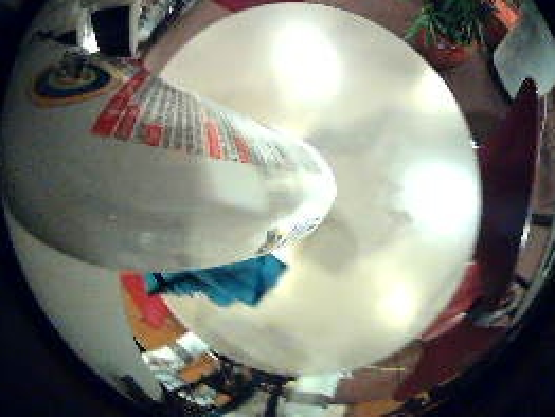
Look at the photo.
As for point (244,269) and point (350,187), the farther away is point (244,269).
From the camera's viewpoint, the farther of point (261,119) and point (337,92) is point (261,119).
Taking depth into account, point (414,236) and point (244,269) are 23.1 cm apart.
